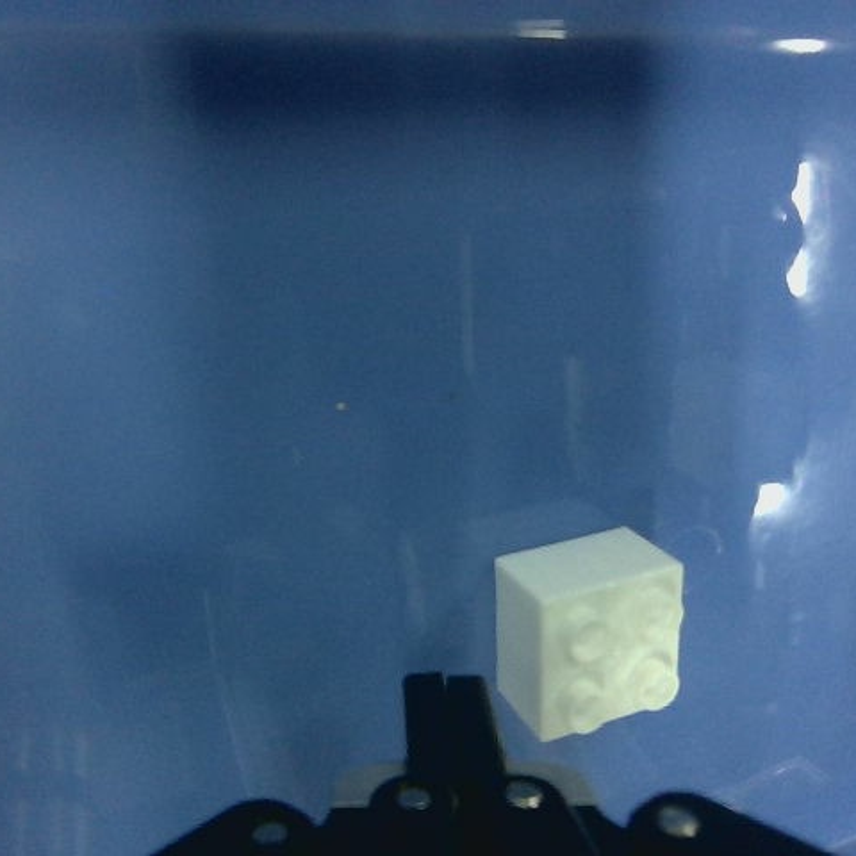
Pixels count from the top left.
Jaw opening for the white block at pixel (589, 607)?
3.6 cm

